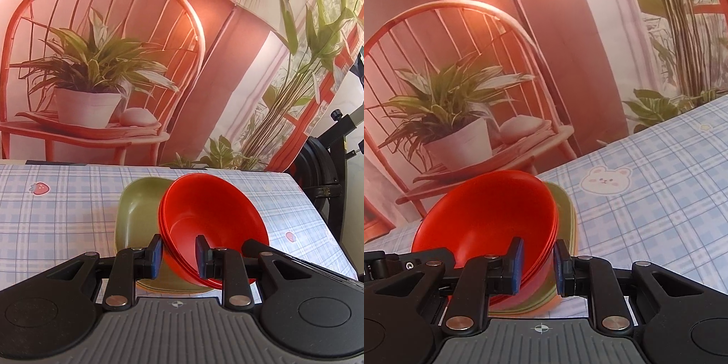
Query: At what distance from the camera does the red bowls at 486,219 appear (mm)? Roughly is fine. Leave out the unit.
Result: 209
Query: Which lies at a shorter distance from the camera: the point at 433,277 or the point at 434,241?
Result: point at 433,277
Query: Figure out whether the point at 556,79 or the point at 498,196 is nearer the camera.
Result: point at 498,196
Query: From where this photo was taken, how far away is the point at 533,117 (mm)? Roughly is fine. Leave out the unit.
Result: 507
